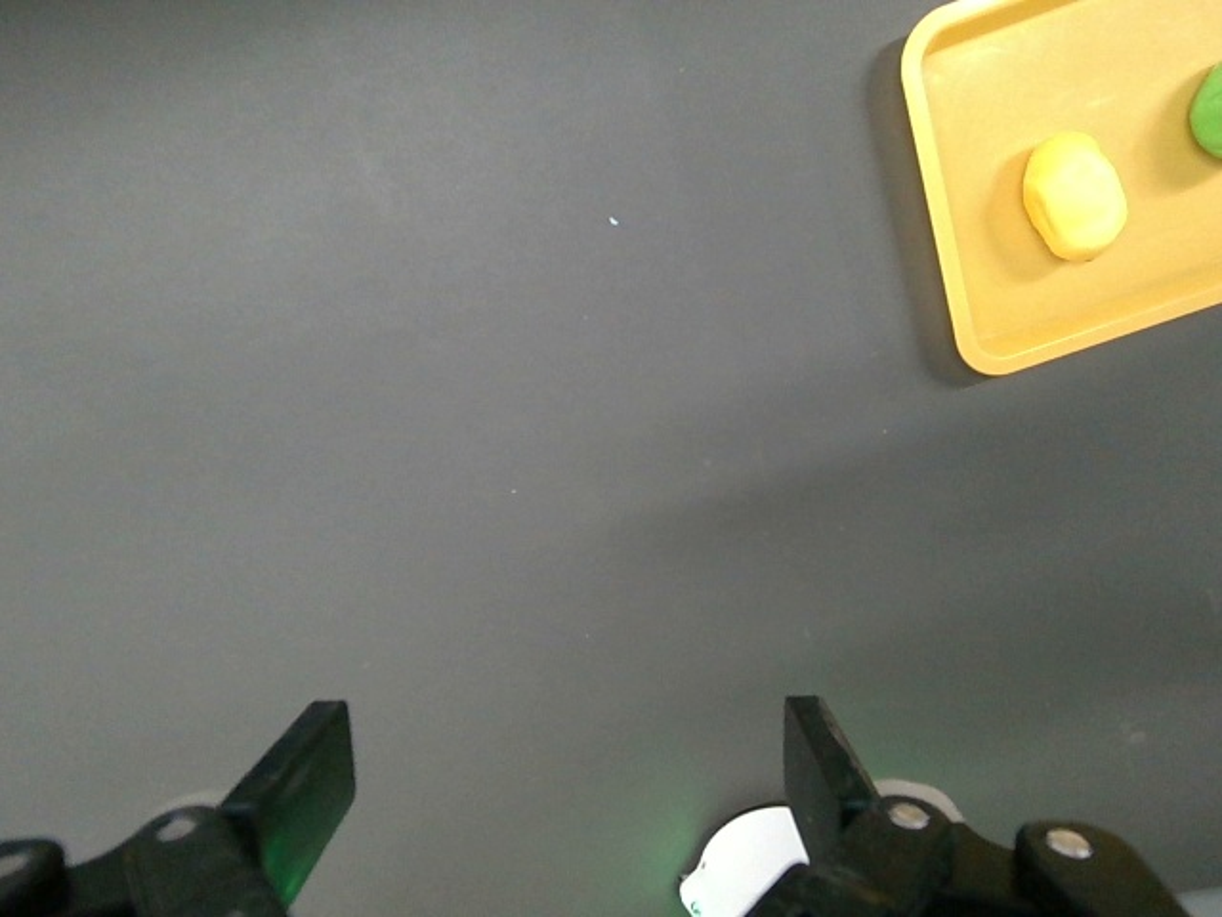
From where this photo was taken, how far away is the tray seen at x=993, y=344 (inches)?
roughly 22.9 in
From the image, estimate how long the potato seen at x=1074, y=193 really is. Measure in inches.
roughly 3.4 in
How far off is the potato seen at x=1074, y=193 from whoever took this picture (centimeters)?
roughly 50.6 cm
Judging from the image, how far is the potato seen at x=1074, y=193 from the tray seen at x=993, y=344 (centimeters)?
roughly 12.0 cm
